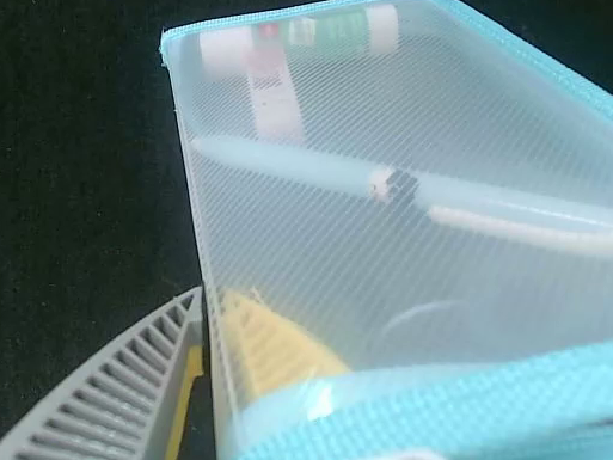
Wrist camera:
Q: Camera distance of pixel column 179, row 226? Give it in cm. Format: JSON
A: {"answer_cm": 22.3}
Q: how far away is pixel column 572, row 8 from the camera in this shot
Give it in cm. Format: JSON
A: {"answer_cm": 23.5}
Q: i need the depth for pixel column 85, row 184
Give it in cm. Format: JSON
A: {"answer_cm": 21.8}
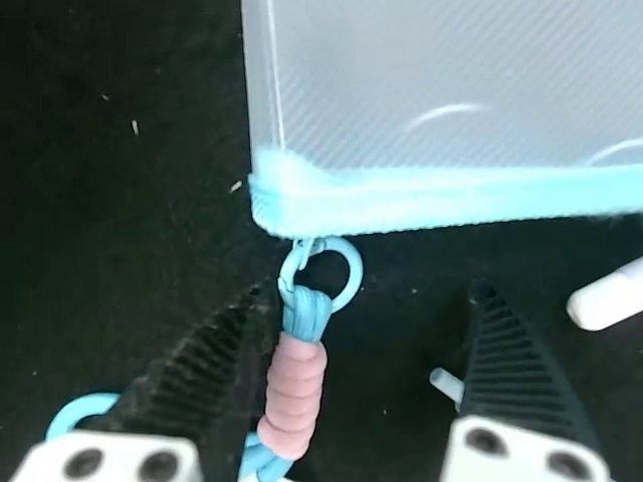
Q: Camera distance of pixel column 220, row 146? Give it in cm. Format: JSON
A: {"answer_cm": 11.6}
Q: how far away is pixel column 237, row 184 from the camera in this shot
Give it in cm. Format: JSON
A: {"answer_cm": 11.9}
Q: i need the depth for pixel column 303, row 43
Give it in cm. Format: JSON
A: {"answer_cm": 10.7}
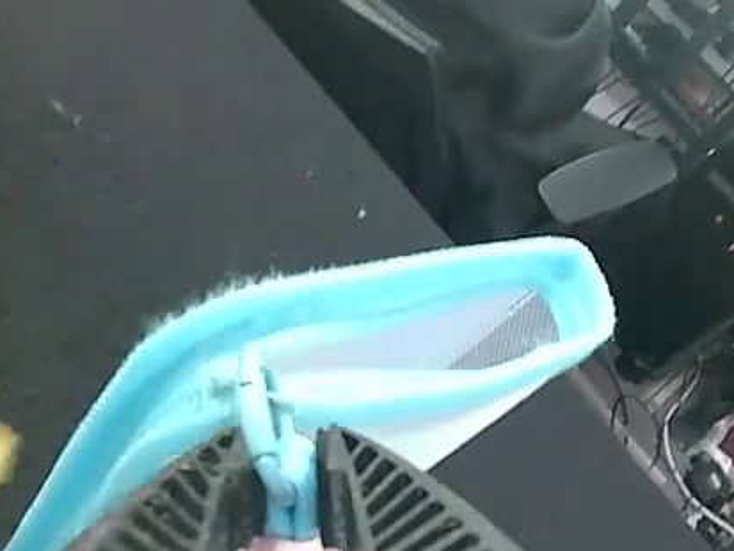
Q: Camera distance of the dark chair at column 370, row 48? Give it in cm. Format: JSON
A: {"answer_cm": 63.8}
Q: how far away is pixel column 439, row 237 from the camera in this shot
Give it in cm. Format: JSON
A: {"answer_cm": 51.7}
Q: i need the depth for pixel column 395, row 80
Give it in cm. Format: JSON
A: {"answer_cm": 65.3}
